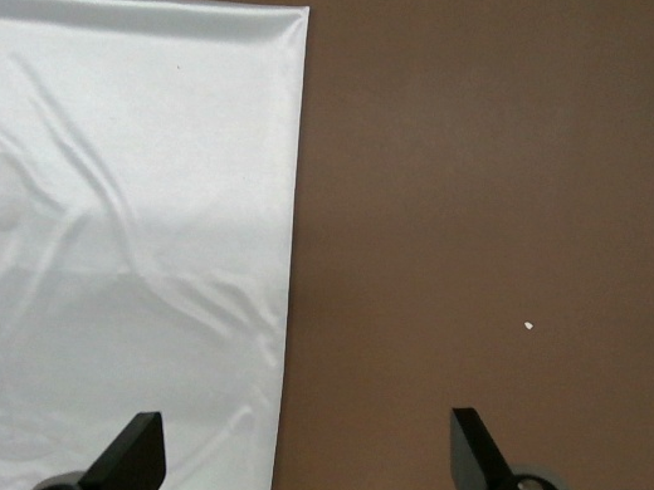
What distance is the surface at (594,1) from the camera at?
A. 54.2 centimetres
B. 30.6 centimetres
A
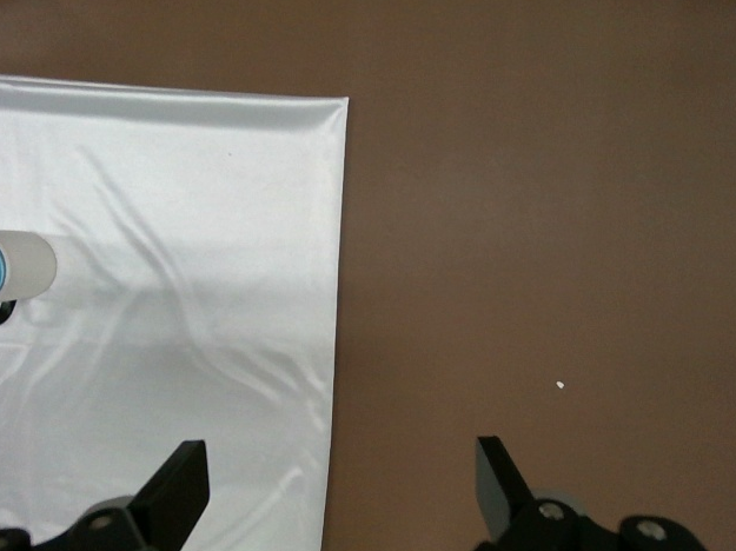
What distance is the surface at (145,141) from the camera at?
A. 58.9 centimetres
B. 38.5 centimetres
A
